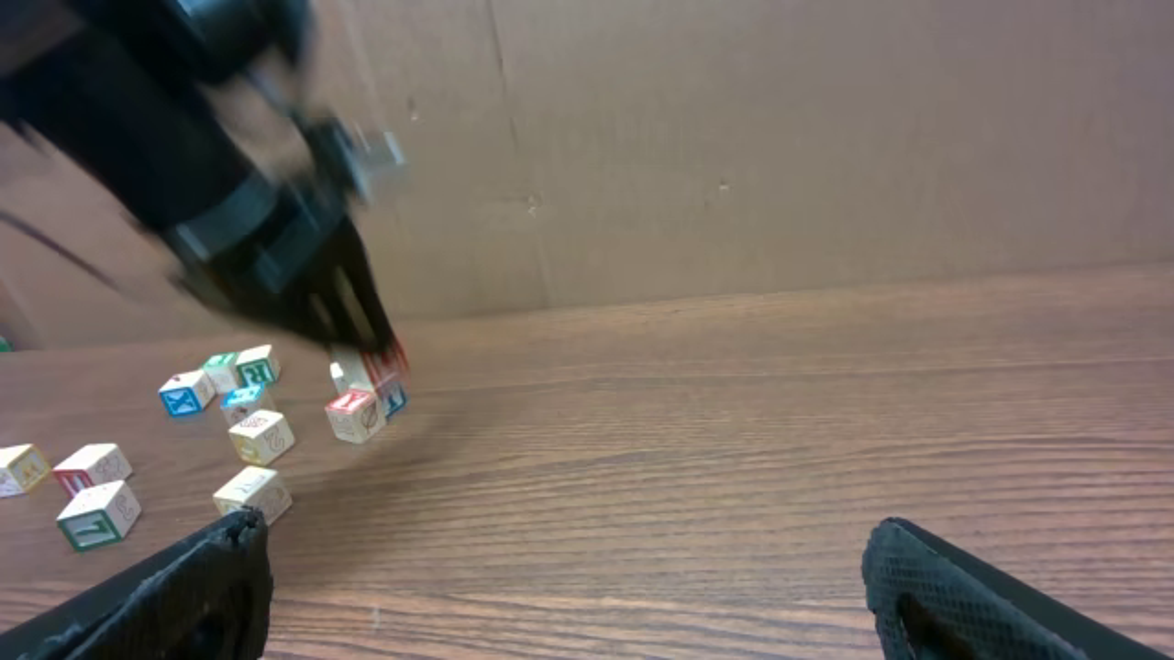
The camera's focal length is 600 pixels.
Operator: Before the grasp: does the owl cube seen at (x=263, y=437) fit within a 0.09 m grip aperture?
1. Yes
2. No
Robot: 1.
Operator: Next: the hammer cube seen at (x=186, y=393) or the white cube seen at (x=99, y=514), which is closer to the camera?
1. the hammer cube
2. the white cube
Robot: 2.
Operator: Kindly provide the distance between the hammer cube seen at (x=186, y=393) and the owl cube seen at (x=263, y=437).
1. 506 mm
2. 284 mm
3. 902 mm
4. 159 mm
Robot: 4.
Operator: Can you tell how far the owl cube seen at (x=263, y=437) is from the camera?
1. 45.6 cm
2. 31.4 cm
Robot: 1.
